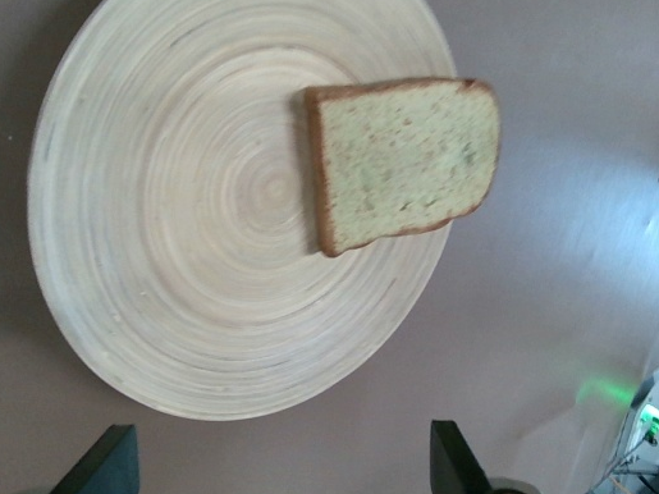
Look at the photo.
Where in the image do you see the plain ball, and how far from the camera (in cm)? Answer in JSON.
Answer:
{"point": null, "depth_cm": null}
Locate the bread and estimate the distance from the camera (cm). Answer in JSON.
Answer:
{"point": [402, 165], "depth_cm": 34.6}
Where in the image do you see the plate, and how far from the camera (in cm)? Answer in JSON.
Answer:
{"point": [186, 214], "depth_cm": 29.4}
